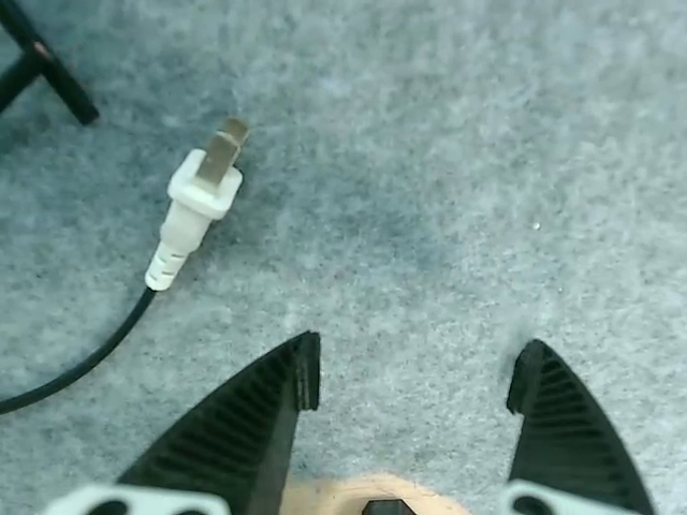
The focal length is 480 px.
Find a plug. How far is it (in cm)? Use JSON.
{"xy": [206, 182], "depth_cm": 11.4}
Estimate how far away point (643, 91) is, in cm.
11.9
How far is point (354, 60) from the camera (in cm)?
11.8
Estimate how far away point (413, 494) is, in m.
0.179
